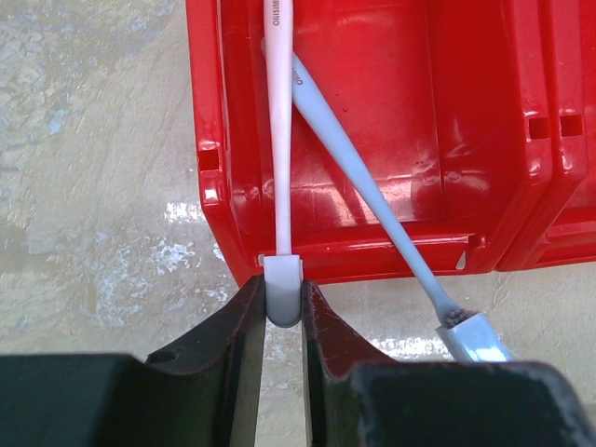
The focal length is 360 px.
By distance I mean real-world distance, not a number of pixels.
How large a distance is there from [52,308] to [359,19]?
0.778 ft

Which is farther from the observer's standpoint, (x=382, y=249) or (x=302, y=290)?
(x=382, y=249)

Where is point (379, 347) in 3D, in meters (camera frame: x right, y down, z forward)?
(0.042, 0.068, 0.202)

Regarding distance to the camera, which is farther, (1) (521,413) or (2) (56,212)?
(2) (56,212)

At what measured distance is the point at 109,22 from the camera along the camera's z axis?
0.203 metres

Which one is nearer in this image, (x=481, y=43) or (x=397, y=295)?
(x=481, y=43)

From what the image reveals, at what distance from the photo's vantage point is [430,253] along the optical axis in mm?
160

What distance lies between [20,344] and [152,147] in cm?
13.7

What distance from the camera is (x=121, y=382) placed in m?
0.035

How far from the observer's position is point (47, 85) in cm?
20.4

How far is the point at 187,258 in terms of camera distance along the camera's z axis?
20.4cm

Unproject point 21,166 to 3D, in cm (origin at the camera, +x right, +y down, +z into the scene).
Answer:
(-16.2, -3.5, 20.6)

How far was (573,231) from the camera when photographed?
15.2cm

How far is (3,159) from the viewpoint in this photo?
20.6cm

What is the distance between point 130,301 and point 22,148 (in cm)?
10.7

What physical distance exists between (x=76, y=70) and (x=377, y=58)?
0.169 metres

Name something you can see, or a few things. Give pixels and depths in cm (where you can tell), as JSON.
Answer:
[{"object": "red bin", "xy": [391, 102], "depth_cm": 19.5}, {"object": "white toothbrush", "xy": [279, 140]}]

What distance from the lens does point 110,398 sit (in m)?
0.033
